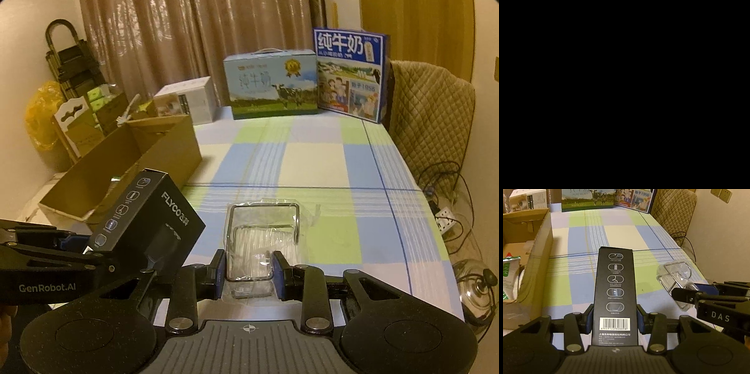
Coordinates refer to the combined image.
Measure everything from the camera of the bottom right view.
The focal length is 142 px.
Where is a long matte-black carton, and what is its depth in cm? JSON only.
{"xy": [614, 289], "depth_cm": 13.5}
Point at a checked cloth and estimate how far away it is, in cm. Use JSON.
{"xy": [619, 235], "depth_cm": 53.9}
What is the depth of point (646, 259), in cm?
46.7
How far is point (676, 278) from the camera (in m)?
0.20
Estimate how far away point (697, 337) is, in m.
0.06
